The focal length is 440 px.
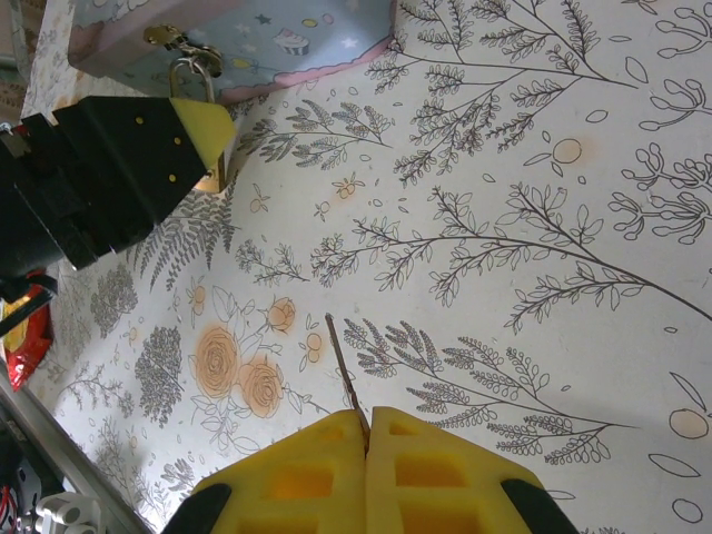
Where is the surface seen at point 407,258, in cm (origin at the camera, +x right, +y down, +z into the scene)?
(2.0, -0.3, 17.9)

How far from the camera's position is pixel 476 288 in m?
0.160

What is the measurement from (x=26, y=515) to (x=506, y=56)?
18.45 inches

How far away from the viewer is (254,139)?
25.2 cm

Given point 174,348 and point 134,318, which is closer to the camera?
point 174,348

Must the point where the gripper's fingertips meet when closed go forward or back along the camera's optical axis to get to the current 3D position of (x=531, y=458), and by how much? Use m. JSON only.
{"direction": "forward", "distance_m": 0.047}

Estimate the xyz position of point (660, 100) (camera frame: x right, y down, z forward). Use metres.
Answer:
(0.093, -0.051, 0.133)

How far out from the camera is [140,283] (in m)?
0.308

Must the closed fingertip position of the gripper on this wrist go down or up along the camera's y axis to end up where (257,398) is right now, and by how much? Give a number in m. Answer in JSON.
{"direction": "down", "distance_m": 0.032}

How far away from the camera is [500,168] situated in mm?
161

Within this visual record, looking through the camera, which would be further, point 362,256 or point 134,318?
point 134,318

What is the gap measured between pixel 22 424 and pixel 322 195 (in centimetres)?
39.6

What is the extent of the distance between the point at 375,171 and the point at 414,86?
1.59 inches

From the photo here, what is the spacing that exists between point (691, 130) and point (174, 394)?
0.279 meters

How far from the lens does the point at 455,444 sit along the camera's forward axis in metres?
0.074

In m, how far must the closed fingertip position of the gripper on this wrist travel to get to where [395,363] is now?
0.084

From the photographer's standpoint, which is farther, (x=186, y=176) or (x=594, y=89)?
(x=186, y=176)

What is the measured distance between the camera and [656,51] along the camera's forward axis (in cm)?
13.5

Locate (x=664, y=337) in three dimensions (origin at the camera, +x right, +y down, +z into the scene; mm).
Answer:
(88, 20, 124)

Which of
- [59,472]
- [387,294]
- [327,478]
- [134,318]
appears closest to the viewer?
[327,478]

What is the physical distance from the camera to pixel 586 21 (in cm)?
14.9

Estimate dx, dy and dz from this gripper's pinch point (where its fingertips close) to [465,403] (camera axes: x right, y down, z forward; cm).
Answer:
(3.7, 1.4, 6.3)

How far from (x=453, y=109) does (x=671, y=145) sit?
7.8 centimetres

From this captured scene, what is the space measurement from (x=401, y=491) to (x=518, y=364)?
0.099 metres

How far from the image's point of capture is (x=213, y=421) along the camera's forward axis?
0.239 meters

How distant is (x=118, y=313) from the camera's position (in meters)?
0.322

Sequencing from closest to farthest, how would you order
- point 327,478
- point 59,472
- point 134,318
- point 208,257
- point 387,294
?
point 327,478
point 387,294
point 208,257
point 134,318
point 59,472
